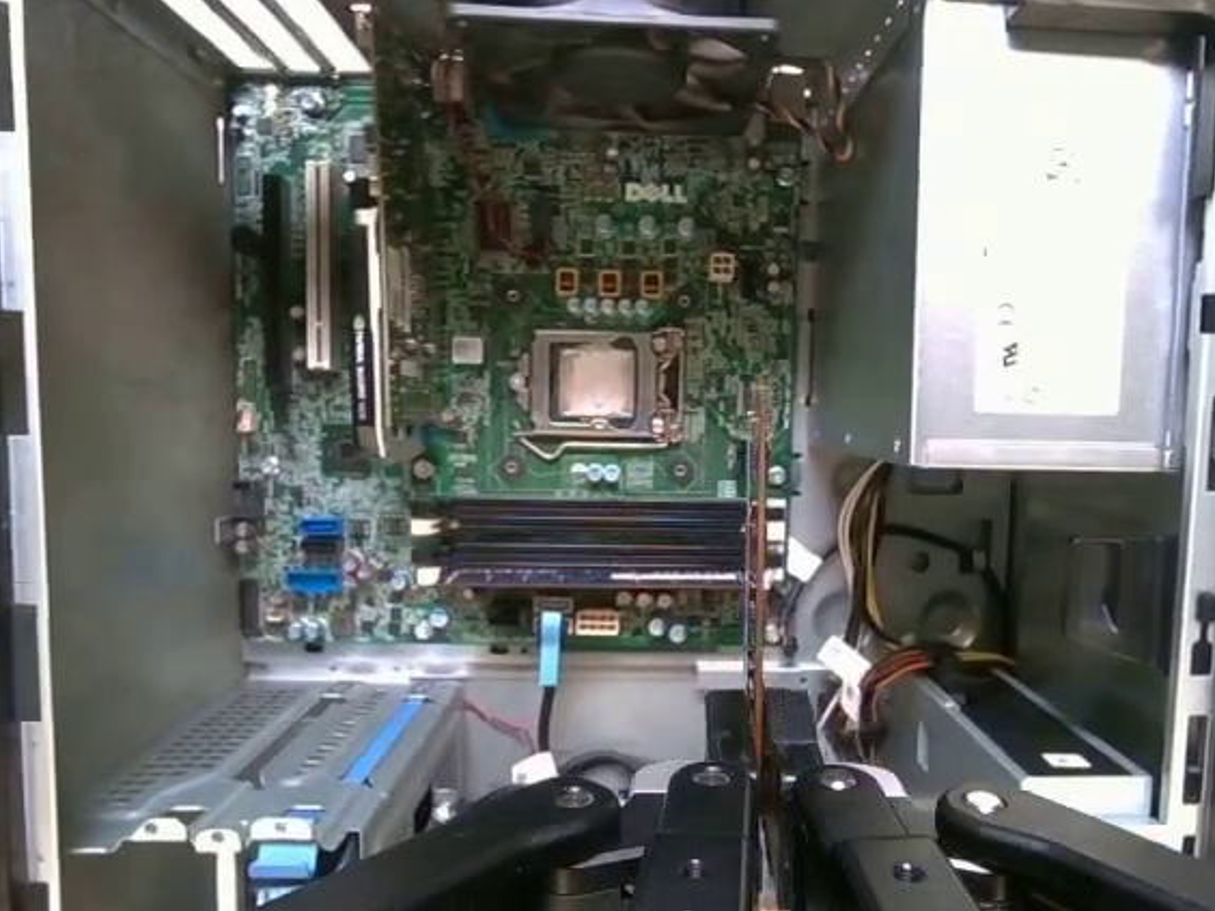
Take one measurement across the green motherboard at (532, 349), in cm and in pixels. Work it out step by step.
Actual size ≈ 24.5 cm
Edges: (238, 342), (796, 357)
Apparent size = sqrt((796 - 238)^2 + (357 - 342)^2) = 558 px
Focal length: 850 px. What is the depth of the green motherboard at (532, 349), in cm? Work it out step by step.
Depth = focal length * actual size / apparent size = 850 * 24.5 / 558 = 37.3 cm
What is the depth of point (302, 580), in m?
0.376
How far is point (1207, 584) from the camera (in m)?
0.241
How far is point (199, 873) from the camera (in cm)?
24.8
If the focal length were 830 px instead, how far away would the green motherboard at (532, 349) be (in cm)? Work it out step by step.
Depth = focal length * actual size / apparent size = 830 * 24.5 / 558 = 36.4 cm
